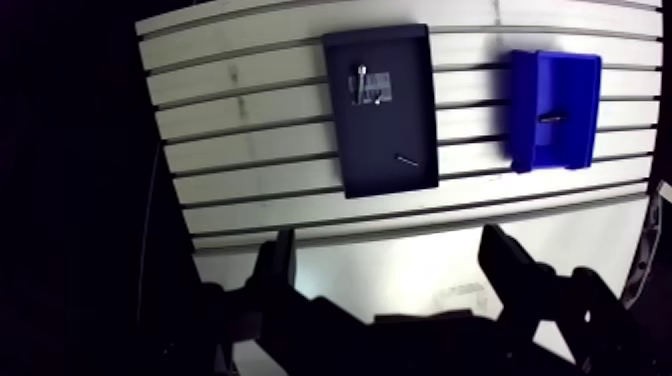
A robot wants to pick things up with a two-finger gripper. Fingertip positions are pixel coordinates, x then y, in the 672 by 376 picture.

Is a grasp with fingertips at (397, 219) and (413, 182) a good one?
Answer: No

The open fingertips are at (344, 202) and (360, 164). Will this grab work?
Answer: Yes

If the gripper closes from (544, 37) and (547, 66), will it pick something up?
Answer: Yes

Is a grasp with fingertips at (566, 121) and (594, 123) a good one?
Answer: Yes

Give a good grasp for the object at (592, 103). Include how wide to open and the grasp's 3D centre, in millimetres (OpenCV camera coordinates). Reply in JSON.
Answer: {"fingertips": [[541, 134], [545, 101]], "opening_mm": 48, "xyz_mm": [313, -104, 468]}

